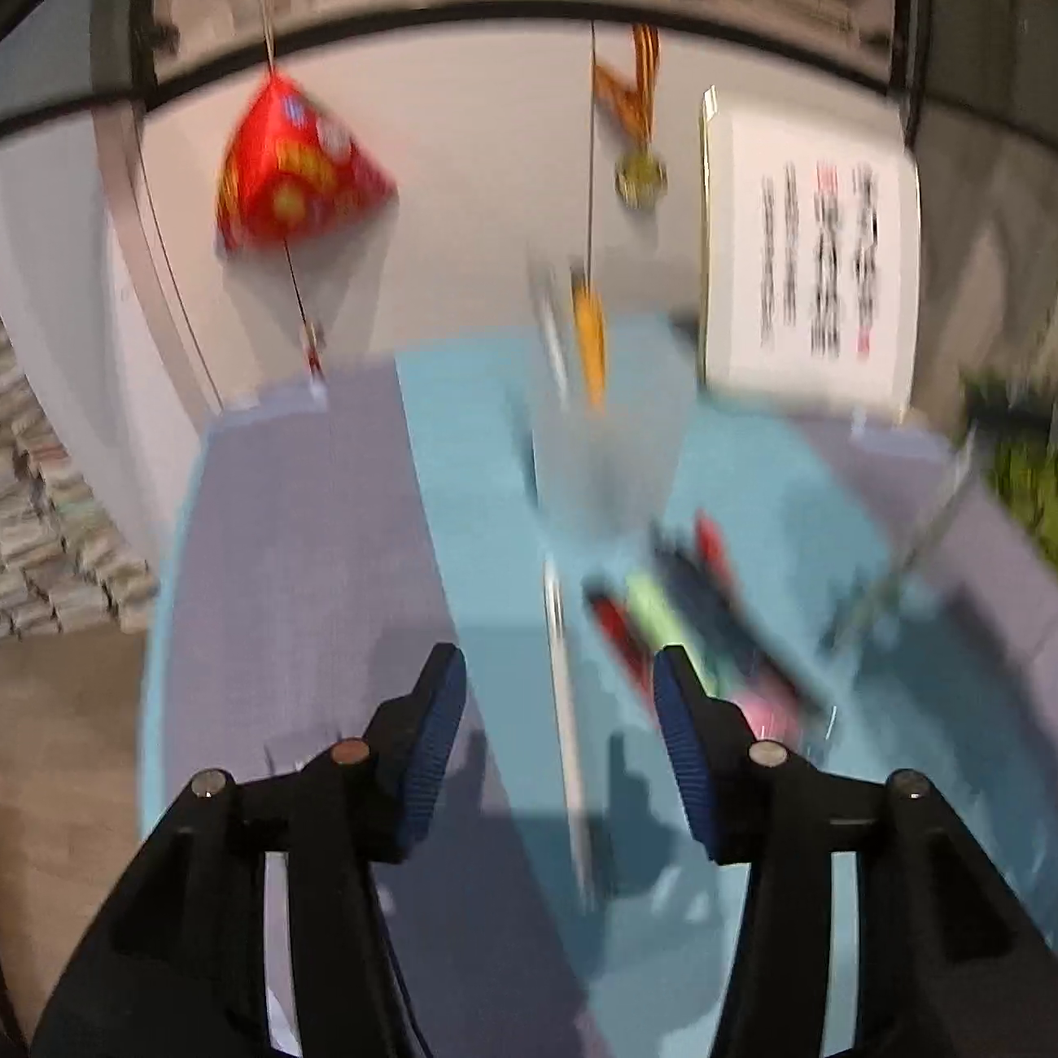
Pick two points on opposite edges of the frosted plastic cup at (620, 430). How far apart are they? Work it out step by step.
Real span ≈ 6.8 cm
Edges: (532, 433), (685, 429)
Apparent span = √((685 - 532)² + (433 - 429)²) = 153 px
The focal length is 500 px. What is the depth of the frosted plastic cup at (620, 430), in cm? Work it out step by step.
Depth = focal length × real span / apparent span = 500 × 6.8 / 153 = 22.2 cm
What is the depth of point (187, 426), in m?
0.490
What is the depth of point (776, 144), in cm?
25.9
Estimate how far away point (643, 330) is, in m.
0.424
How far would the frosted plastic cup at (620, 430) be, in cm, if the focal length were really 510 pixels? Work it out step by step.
Depth = focal length × real span / apparent span = 510 × 6.8 / 153 = 22.7 cm
